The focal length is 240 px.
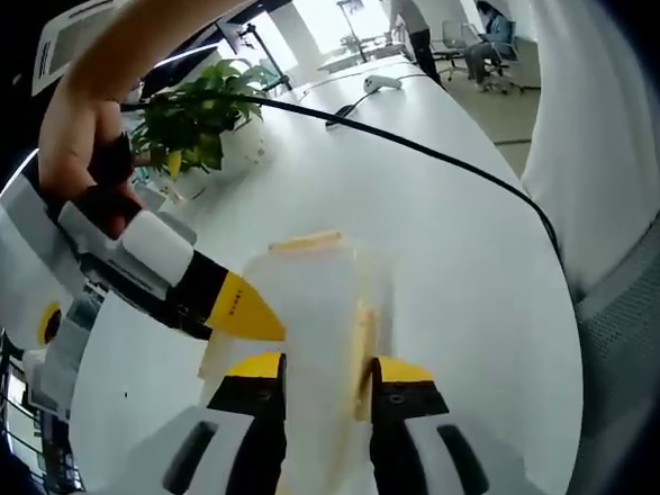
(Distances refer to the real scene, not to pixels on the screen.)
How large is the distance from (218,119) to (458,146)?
482mm

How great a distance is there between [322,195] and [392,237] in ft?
0.487

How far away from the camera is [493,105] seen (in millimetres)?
1699

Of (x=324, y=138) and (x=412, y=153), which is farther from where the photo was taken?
(x=324, y=138)

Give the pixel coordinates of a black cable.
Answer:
(424, 149)

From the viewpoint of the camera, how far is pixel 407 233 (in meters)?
0.240

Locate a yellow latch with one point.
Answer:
(305, 240)

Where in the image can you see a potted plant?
(189,115)

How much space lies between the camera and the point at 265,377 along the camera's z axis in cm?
8.5

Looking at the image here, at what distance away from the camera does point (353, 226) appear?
0.280 m

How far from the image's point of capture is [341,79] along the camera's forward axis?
1034mm

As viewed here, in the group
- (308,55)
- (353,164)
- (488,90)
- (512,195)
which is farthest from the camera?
(308,55)

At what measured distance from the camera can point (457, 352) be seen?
148 mm

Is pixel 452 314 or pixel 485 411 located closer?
pixel 485 411

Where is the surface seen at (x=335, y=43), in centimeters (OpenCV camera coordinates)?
(9.0, -339.7, 287.4)

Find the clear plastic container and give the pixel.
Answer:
[312,295]

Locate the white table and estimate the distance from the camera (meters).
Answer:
(458, 261), 0.195 meters

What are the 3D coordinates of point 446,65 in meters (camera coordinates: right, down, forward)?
(1.911, -2.969, 2.681)

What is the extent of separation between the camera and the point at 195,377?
227mm

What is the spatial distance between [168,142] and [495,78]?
3441 millimetres

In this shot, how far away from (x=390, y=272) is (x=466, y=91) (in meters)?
3.103

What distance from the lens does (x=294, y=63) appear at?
134.95 inches
